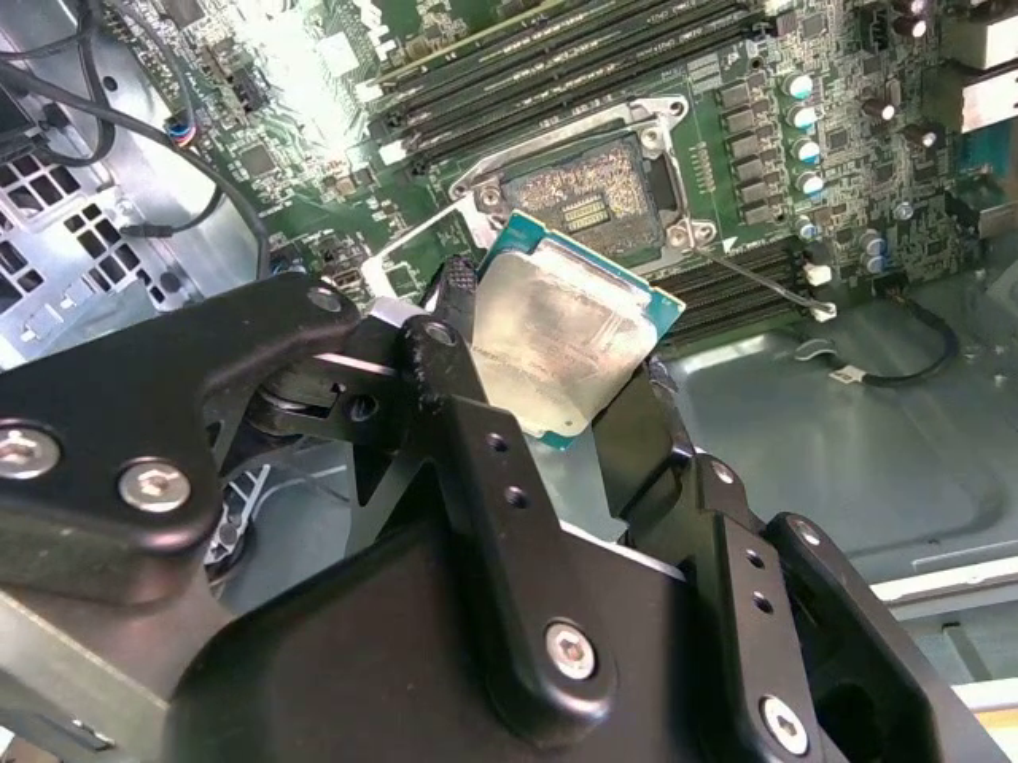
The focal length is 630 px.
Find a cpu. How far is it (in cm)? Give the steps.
Position in the image: (557, 326)
Edge pixels: (475, 293), (629, 381)
Size in the image = √((629 - 475)² + (381 - 293)²) = 177 px
Physical size ≈ 4.2 cm
Distance from the camera = focal length · physical size / size in the image = 630 · 4.2 / 177 = 14.9 cm
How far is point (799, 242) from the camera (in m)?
0.279
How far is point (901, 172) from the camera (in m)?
0.261
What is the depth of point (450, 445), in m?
0.084
